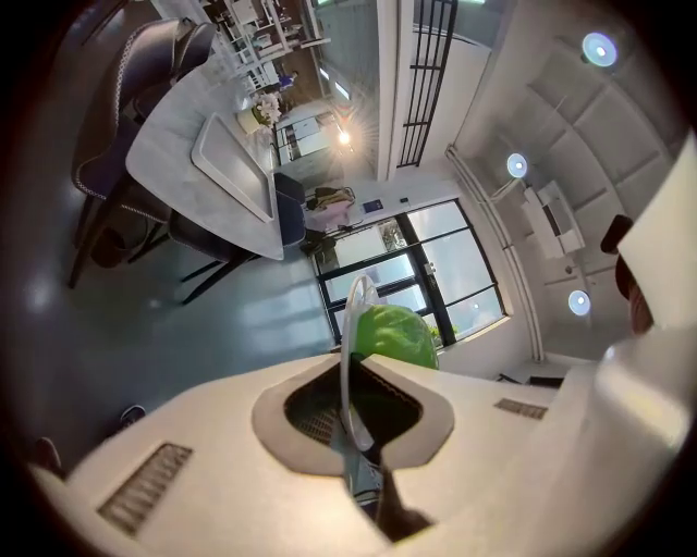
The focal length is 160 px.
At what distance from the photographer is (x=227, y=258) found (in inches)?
28.12

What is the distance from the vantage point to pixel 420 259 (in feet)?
13.09

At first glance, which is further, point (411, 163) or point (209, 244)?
point (411, 163)

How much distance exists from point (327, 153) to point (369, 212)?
216.1 cm

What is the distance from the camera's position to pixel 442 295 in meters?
3.78

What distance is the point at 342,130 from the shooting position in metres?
4.55

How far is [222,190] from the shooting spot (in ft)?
1.26

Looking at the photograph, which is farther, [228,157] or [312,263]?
[312,263]

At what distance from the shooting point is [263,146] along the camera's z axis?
31.62 inches

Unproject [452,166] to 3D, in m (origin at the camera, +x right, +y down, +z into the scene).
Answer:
(3.250, -3.348, 4.025)

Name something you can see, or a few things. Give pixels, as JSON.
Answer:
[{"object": "cabbage", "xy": [394, 335]}, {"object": "dish", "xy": [346, 359]}]

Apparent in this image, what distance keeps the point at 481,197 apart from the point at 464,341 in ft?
12.24

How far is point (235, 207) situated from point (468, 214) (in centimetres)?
544.1

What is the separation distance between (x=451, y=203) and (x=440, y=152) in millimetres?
1607

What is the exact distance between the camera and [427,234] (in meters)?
4.08

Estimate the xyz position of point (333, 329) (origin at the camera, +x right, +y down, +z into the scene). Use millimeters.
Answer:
(-330, 1359, 4032)

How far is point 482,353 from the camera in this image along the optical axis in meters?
3.14
